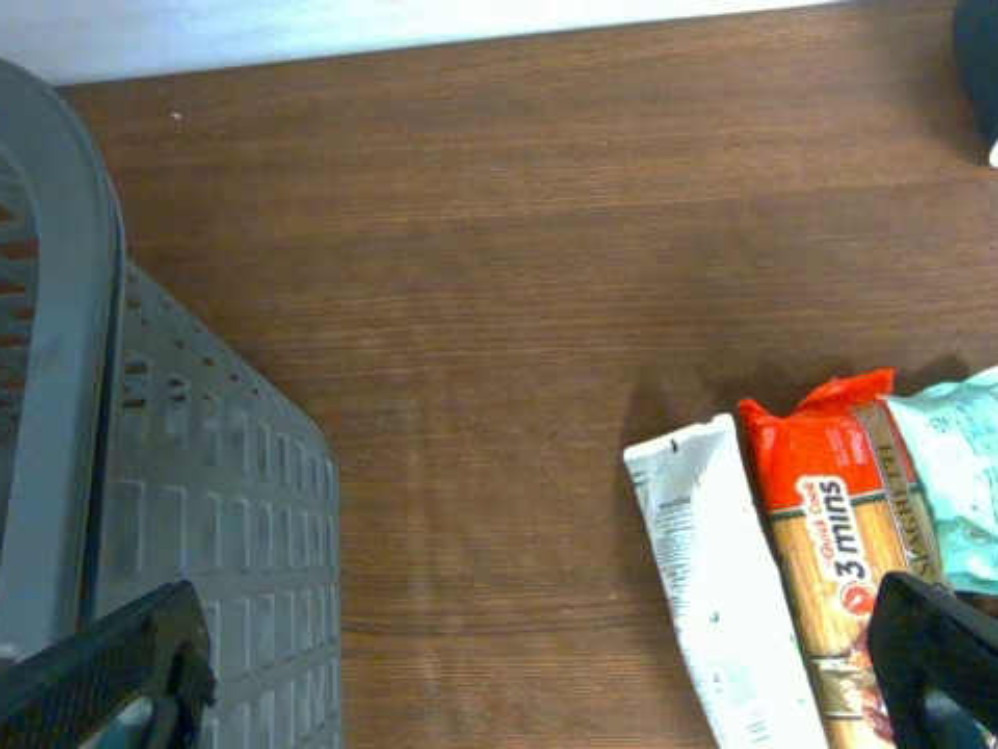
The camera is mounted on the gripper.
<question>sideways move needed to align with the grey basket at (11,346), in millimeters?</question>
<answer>266 mm left to line up with the grey basket at (11,346).</answer>
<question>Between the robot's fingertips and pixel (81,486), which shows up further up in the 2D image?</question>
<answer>Pixel (81,486) is further up in the 2D image.</answer>
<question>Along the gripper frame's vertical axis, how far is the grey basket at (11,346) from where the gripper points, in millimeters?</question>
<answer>The up/down offset of the grey basket at (11,346) from the tool axis, in the gripper's frame, is 61 mm down.</answer>
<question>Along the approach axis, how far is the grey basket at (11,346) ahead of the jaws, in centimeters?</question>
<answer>23.5 cm or so.</answer>
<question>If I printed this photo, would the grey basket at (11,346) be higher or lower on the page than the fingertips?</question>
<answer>The grey basket at (11,346) is higher in the photo.</answer>
